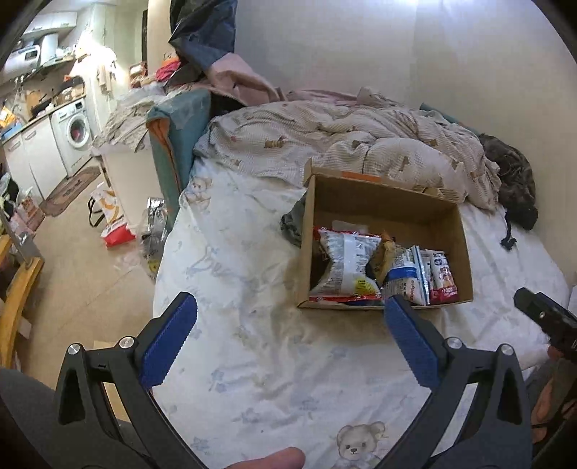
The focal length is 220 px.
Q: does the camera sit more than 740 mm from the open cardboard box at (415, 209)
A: No
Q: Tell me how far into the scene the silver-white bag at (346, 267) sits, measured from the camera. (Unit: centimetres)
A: 25.6
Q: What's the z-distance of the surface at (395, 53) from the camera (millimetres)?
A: 1200
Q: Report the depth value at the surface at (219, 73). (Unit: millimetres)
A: 705
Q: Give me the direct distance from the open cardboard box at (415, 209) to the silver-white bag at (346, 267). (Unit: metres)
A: 0.210
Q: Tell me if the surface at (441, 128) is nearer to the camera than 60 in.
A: Yes
